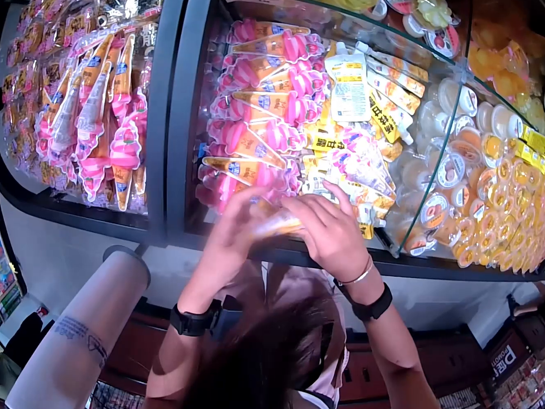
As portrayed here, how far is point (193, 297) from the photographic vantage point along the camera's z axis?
281 mm

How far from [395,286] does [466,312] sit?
152.0 centimetres

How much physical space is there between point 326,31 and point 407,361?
589 millimetres

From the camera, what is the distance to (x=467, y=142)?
0.339 metres

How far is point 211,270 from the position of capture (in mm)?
281

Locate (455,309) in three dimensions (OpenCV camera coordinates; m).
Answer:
(1.810, 0.990, 1.813)

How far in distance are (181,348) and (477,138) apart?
1.921ft

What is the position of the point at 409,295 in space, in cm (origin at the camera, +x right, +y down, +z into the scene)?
(98.9, 63.4, 151.8)

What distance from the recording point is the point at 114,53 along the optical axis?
0.283m

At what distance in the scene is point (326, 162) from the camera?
1.569ft

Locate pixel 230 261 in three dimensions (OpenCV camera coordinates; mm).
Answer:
(-48, 65, 284)

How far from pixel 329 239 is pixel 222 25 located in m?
0.410

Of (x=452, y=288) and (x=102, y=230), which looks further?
(x=452, y=288)

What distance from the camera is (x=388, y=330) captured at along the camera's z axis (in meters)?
0.302

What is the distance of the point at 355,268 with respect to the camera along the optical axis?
0.997ft

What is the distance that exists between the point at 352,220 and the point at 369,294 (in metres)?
0.102

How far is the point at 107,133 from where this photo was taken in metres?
0.321

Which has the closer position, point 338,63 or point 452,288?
point 338,63

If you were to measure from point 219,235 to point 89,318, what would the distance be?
0.200 meters

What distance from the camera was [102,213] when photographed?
1.265ft

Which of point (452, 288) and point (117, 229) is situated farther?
point (452, 288)
